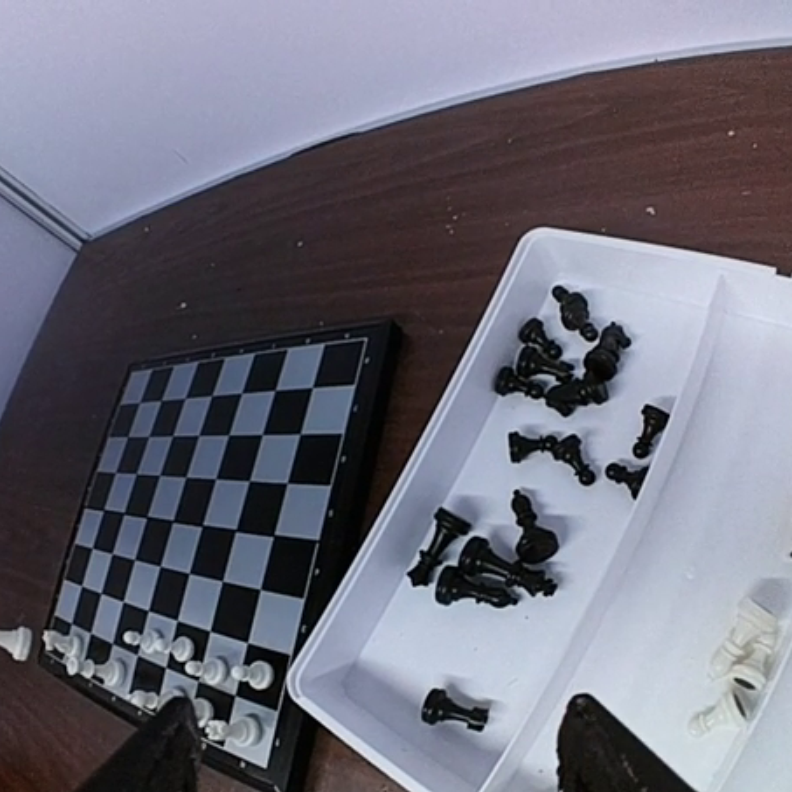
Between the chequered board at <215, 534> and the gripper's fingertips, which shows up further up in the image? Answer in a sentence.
The chequered board at <215, 534> is further up in the image.
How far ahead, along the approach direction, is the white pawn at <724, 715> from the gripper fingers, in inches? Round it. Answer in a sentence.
The forward offset of the white pawn at <724, 715> from the gripper's fingertips along the approach axis is 2 in.
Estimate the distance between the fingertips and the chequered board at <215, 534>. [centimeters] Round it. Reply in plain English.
Straight-line range from the fingertips to the chequered board at <215, 534>: 29 cm.
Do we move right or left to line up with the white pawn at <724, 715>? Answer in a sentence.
To bring the tool in line with the white pawn at <724, 715>, nudge it right.
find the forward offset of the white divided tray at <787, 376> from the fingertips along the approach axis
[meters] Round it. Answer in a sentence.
The forward distance from the fingertips along the gripper's pointing direction to the white divided tray at <787, 376> is 0.16 m.
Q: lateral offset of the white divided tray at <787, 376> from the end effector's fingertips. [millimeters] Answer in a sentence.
The left-right offset of the white divided tray at <787, 376> with respect to the end effector is 193 mm right.
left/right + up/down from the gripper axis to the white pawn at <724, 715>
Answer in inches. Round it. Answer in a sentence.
To line the gripper up with the white pawn at <724, 715> in its own frame, it should move 5 in right and 4 in down.
